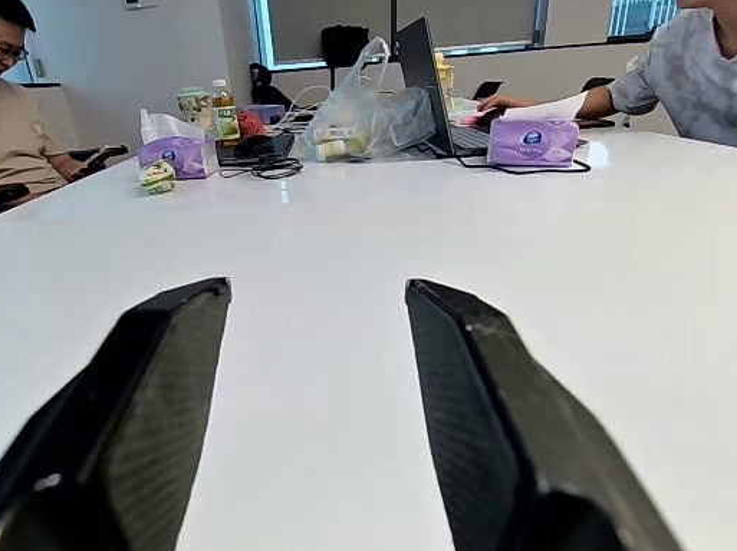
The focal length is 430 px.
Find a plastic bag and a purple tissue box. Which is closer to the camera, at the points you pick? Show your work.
Plastic bag: at (364, 122), depth ≈ 81.8 cm
Purple tissue box: at (520, 144), depth ≈ 68.2 cm
Depths: 68.2 < 81.8
Closer: purple tissue box
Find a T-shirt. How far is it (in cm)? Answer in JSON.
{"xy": [724, 101], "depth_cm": 82.0}
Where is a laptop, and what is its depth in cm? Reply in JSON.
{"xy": [450, 141], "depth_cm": 80.8}
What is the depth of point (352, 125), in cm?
81.9
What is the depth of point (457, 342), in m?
0.07
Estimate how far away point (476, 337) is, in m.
0.07
